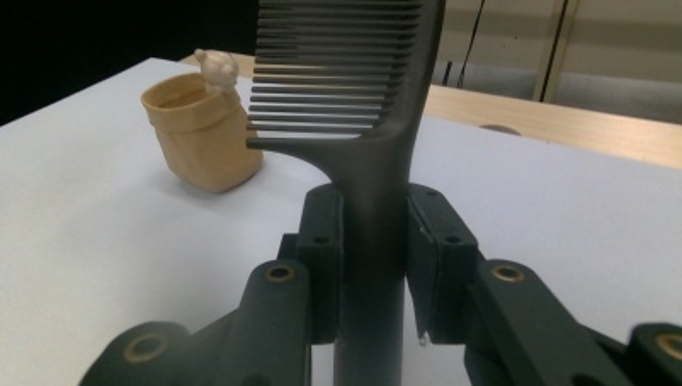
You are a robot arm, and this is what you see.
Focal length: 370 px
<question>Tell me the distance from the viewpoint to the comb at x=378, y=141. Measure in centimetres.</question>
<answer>8.4 centimeters.</answer>
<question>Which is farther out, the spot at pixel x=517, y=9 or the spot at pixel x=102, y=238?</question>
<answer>The spot at pixel x=517, y=9.</answer>
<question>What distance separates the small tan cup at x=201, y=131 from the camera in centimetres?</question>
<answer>27.2 centimeters.</answer>
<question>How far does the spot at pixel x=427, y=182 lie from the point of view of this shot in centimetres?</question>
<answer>28.3 centimeters.</answer>
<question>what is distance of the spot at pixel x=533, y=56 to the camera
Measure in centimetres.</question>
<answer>130.3 centimeters.</answer>
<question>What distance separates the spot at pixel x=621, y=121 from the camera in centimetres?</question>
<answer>35.2 centimeters.</answer>
